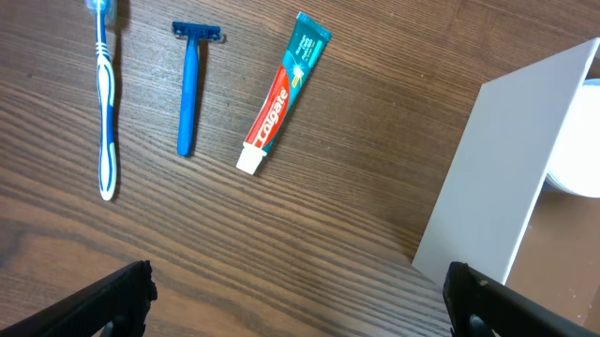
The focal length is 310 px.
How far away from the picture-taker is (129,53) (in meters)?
0.262

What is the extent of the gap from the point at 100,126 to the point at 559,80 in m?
0.340

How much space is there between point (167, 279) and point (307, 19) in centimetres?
25.7

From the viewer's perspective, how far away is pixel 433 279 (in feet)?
0.778

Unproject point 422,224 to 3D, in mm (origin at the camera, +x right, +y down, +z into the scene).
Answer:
(113, 51, 280)

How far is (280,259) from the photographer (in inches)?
10.72

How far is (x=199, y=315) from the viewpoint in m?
0.269

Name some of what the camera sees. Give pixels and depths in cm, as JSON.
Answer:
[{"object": "blue razor", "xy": [190, 89], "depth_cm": 25.2}, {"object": "container", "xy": [497, 197], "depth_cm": 20.1}, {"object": "blue-and-white toothbrush", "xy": [108, 103], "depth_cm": 25.3}, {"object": "jar", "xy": [577, 140], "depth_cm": 20.5}, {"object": "toothpaste tube", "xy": [281, 94], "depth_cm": 25.2}]

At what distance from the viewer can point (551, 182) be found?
0.681 feet

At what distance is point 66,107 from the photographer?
0.849 feet

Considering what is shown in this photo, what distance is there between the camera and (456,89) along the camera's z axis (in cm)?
28.1

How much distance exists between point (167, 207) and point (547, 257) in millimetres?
357

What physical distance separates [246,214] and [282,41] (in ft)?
0.517

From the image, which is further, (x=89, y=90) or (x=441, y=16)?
(x=441, y=16)

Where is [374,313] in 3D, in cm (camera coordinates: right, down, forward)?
(6.8, 13.3, 27.9)

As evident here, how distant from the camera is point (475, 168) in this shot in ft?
0.785
